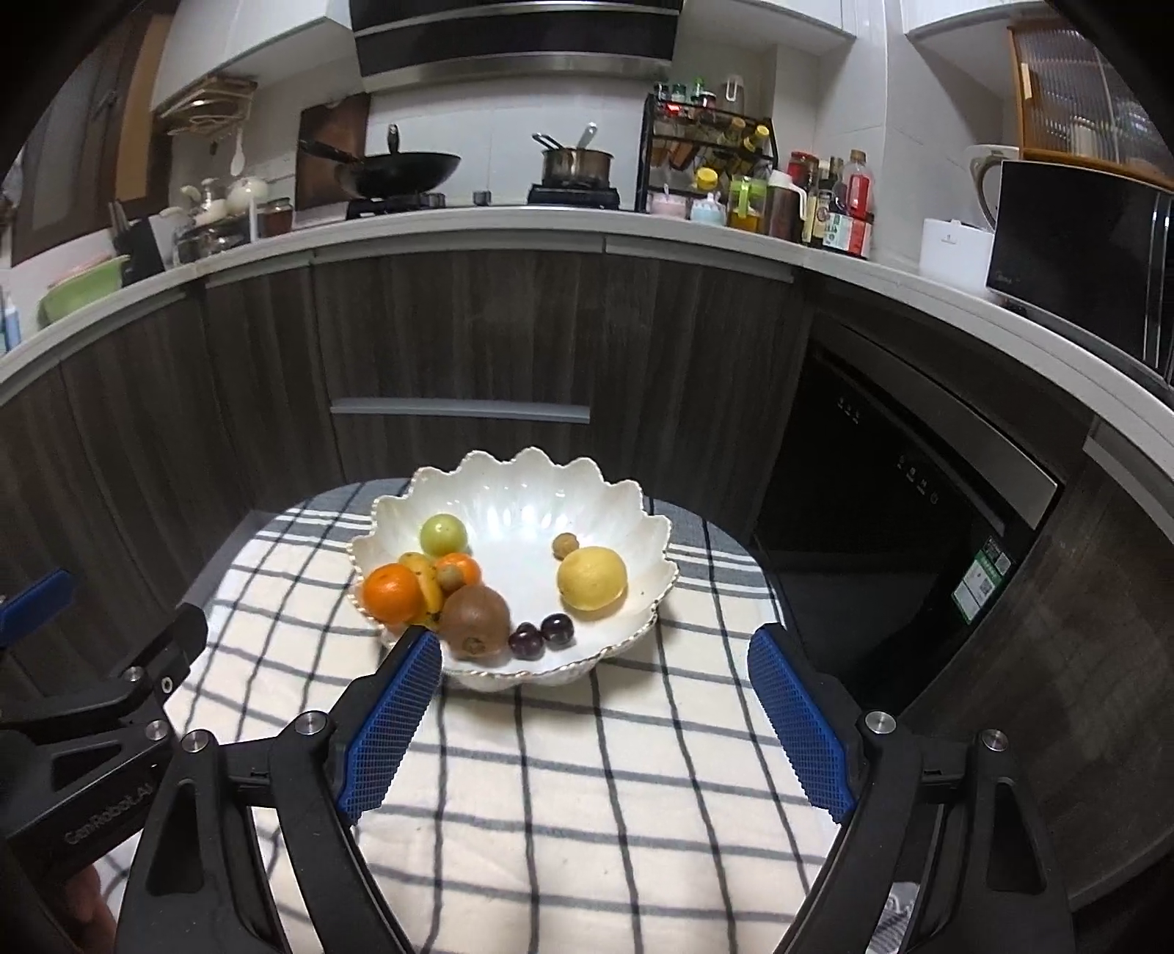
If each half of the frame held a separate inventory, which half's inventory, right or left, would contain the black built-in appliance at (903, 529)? right
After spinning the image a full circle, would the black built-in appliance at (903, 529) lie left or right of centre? right
